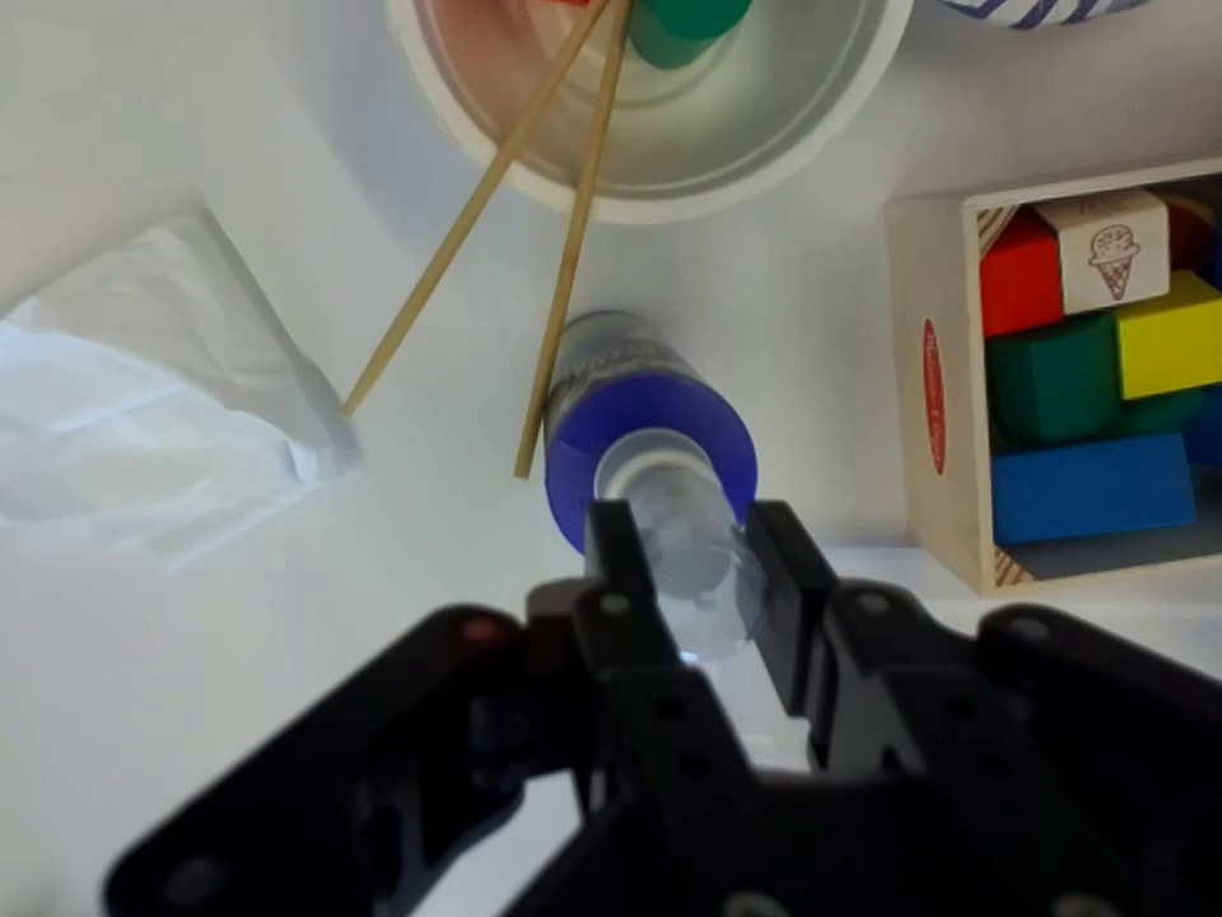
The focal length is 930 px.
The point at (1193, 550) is 2.4 inches above the table.
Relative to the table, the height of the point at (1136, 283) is 2.1 inches.
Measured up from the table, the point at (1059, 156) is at 0.0 inches.
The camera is 13.9 inches above the table.
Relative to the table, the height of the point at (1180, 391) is 1.6 inches.
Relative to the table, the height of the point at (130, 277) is 0.9 inches.
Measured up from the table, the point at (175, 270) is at 0.7 inches.
